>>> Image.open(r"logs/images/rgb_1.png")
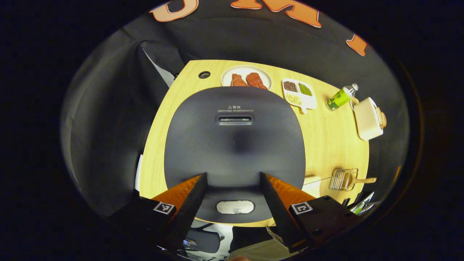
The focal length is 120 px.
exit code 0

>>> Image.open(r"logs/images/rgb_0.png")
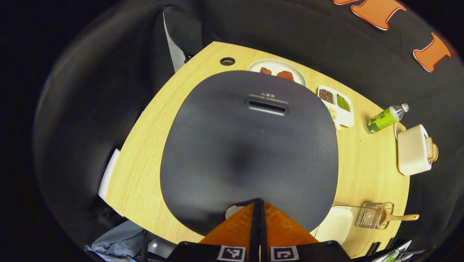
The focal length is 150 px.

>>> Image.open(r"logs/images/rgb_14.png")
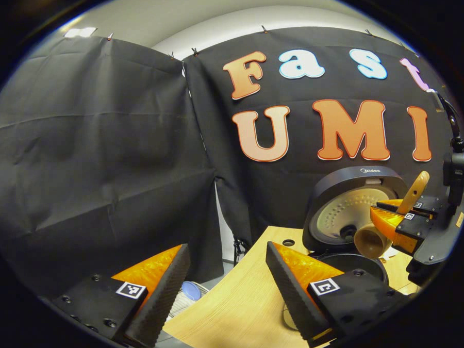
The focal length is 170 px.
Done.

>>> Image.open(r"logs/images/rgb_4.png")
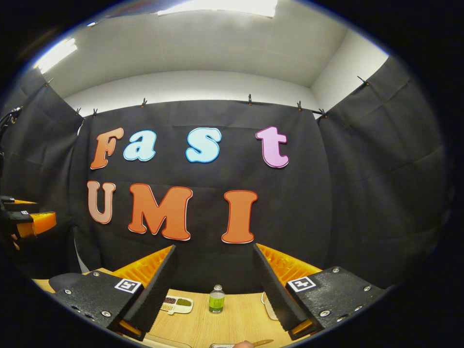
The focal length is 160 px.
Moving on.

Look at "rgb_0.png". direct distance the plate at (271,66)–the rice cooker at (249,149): 45.4 centimeters.
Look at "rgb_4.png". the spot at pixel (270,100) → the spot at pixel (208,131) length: 196.0 centimeters.
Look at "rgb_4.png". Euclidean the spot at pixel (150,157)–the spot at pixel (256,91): 231.9 centimeters.
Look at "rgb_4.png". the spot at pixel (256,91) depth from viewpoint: 229.2 centimeters.
